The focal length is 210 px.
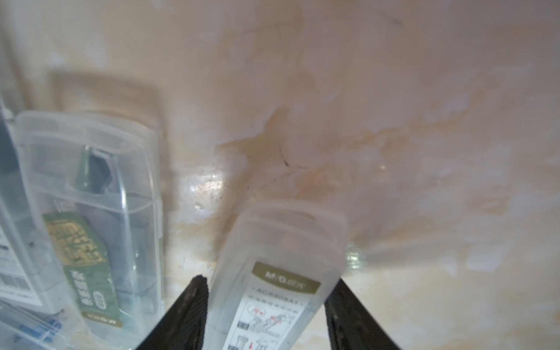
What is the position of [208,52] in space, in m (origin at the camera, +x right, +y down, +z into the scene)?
(-0.021, -0.033, 0.058)

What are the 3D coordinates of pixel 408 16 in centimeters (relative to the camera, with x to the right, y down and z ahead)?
(3.2, -3.6, 5.2)

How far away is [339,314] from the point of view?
83 mm

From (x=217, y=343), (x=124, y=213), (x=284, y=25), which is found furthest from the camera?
(x=217, y=343)

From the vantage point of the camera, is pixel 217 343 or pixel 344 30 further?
pixel 217 343

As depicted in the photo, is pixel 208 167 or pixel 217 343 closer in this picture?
pixel 208 167

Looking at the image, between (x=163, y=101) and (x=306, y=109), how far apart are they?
46 millimetres

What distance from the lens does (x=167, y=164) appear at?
0.253ft

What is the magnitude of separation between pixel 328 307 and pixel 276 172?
0.06 m

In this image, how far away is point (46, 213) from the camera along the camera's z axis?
0.233 ft

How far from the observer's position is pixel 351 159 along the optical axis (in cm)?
7.2

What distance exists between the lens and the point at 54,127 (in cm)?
6.3

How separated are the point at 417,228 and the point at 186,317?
90 mm

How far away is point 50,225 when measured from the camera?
0.07 meters

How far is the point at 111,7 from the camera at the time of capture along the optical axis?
0.05m

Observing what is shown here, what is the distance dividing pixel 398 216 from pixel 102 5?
114mm

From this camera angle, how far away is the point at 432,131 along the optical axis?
0.216 ft

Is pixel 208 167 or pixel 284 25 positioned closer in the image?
pixel 284 25

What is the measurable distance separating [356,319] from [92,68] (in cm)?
11.4

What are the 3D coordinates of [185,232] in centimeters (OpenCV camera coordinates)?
(-4.4, 2.5, 9.4)

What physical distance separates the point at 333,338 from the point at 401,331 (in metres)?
0.05

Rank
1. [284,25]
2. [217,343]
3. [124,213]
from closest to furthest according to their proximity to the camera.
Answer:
1. [284,25]
2. [124,213]
3. [217,343]

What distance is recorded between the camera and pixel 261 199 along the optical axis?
0.268 feet
